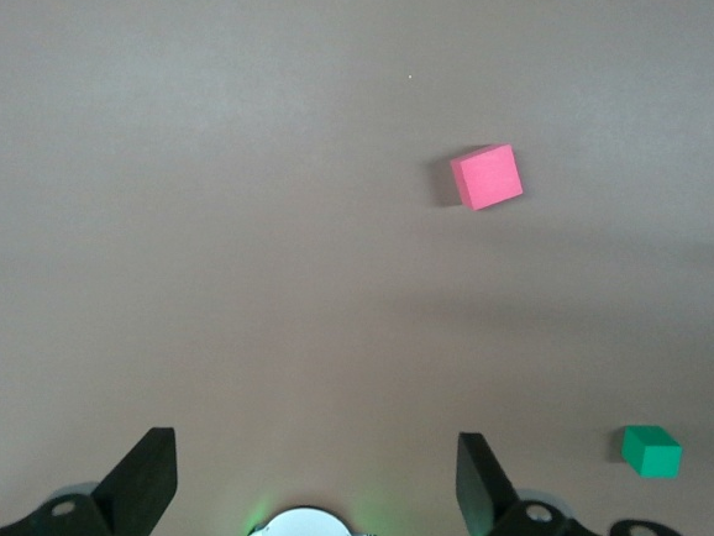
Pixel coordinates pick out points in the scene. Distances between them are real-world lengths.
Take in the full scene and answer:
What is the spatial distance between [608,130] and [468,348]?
0.329m

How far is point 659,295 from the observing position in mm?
646

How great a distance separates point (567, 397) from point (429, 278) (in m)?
0.269

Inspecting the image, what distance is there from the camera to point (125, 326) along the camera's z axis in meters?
0.660

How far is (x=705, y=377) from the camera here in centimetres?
67.4

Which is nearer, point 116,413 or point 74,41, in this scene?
point 74,41

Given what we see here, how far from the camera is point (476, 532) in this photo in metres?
0.127

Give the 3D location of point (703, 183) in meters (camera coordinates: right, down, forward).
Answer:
(0.437, -0.107, 0.610)

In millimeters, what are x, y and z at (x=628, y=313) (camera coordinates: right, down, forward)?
(368, 61, 652)

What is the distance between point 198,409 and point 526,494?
51.2cm

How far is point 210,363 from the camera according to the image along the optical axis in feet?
2.208

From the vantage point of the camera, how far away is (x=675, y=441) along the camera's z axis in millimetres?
660

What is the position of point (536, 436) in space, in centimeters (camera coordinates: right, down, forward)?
(26.3, 24.7, 69.8)

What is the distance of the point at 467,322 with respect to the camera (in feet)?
2.154

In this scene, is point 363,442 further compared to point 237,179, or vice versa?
point 363,442

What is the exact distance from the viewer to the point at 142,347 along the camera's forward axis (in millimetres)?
668

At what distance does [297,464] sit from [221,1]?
632mm

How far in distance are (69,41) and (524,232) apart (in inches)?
24.05

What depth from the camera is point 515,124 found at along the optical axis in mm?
594

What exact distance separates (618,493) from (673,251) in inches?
14.79
